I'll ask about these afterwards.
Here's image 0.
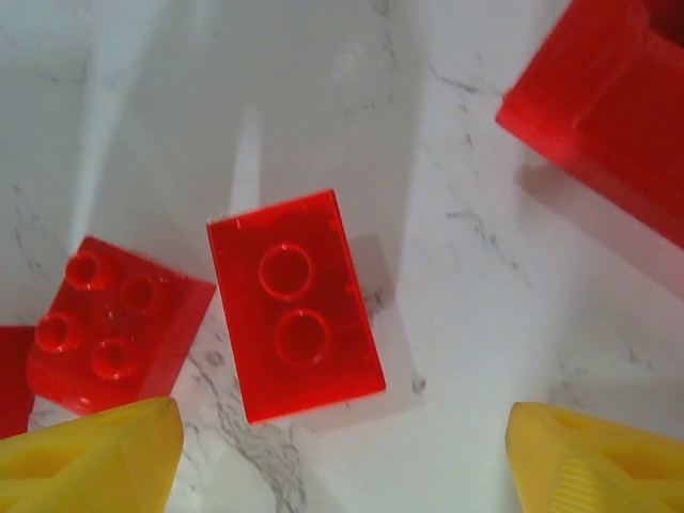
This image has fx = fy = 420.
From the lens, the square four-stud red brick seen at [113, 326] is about 10.1 cm away.
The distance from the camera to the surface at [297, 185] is 12.5 cm.
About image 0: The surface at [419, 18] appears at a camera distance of 12.9 cm.
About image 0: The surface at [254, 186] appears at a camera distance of 12.6 cm.
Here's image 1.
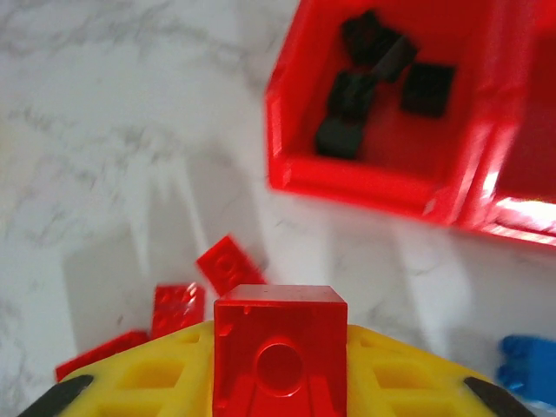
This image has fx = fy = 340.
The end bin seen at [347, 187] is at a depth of 21.6 cm.
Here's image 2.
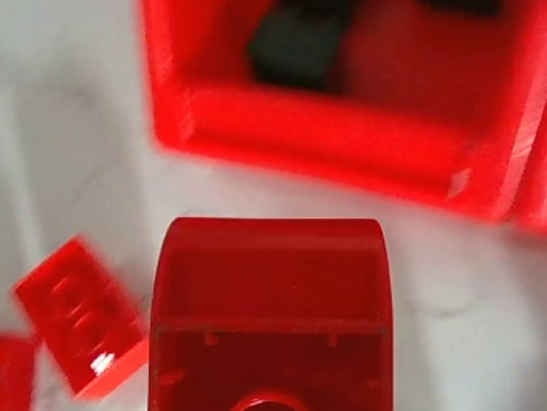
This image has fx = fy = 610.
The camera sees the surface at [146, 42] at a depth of 19.2 cm.
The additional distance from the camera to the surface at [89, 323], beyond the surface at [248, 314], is 12.3 cm.
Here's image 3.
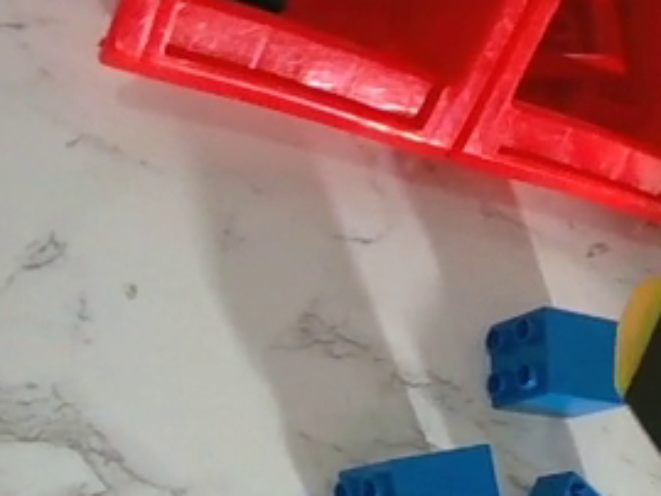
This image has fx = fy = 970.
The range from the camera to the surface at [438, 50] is 33.1 cm.
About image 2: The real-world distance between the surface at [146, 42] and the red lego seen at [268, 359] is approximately 13.9 cm.
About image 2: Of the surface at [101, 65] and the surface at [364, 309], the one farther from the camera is the surface at [101, 65].
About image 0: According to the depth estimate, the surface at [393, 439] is 11.1 cm from the camera.
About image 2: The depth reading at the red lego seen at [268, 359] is 7.9 cm.
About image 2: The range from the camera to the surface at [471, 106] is 22.1 cm.
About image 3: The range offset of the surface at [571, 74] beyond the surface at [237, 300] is 7.4 cm.
